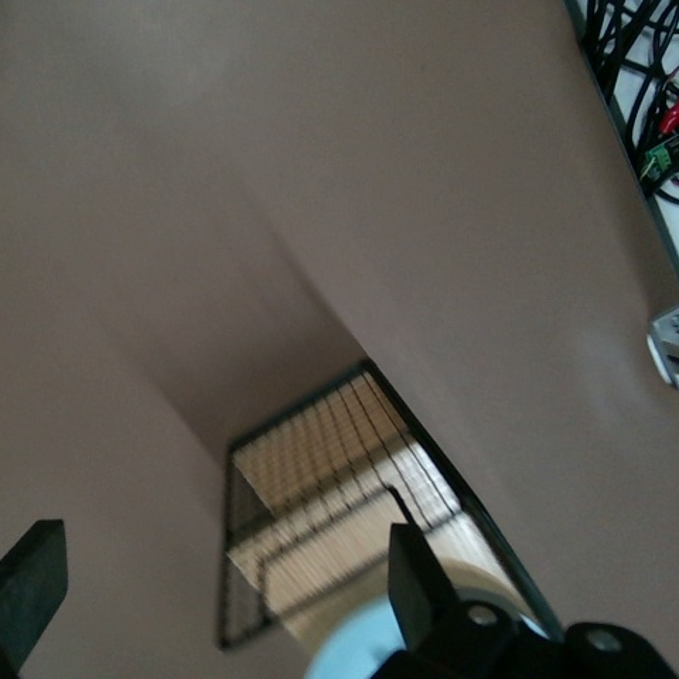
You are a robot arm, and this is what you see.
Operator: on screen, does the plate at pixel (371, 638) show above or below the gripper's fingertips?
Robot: below
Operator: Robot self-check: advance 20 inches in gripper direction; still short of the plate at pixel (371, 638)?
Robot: no
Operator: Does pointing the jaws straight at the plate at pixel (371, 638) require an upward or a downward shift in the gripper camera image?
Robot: down
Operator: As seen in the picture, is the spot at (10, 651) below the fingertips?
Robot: yes
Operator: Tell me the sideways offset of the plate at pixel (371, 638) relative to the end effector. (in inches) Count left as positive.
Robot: -3.5
